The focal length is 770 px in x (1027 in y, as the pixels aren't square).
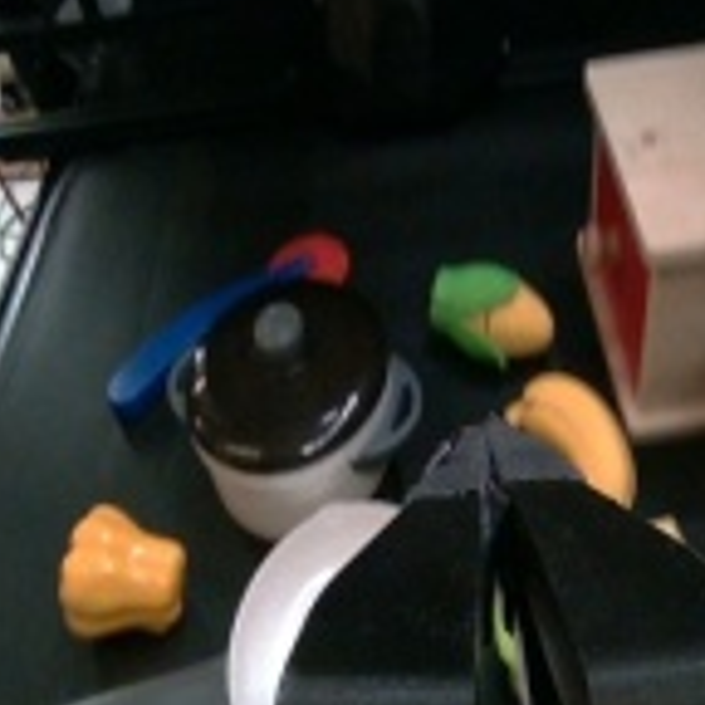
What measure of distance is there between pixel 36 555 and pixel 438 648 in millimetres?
432

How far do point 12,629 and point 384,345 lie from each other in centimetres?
23.0

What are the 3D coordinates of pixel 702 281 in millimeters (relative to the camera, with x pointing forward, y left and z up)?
(380, -181, 28)

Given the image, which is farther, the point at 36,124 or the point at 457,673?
the point at 36,124

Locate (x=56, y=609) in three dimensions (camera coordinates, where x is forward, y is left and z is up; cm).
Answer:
(43.8, 15.9, -10.5)

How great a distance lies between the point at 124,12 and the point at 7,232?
53.84 inches

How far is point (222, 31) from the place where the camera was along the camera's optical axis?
2.738 ft

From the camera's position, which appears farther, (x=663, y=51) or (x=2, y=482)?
(x=663, y=51)

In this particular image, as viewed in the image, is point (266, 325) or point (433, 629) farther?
point (266, 325)

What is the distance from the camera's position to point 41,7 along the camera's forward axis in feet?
2.957

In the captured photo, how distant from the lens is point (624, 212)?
16.63 inches

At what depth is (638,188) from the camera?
39.9cm

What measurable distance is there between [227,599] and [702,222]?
29.1 centimetres

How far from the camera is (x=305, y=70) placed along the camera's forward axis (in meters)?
0.735

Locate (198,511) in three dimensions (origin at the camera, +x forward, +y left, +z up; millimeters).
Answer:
(463, 89, -70)

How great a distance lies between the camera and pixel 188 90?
0.770 m

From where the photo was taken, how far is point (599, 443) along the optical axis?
0.414 metres

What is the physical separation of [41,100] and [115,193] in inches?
10.76

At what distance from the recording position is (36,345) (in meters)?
0.573

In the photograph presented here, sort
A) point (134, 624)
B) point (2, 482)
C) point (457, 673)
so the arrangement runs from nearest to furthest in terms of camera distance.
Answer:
point (457, 673), point (134, 624), point (2, 482)

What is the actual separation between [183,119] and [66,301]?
0.183m

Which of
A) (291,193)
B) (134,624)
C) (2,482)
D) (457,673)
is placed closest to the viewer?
(457,673)

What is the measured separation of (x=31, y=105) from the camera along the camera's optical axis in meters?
0.898
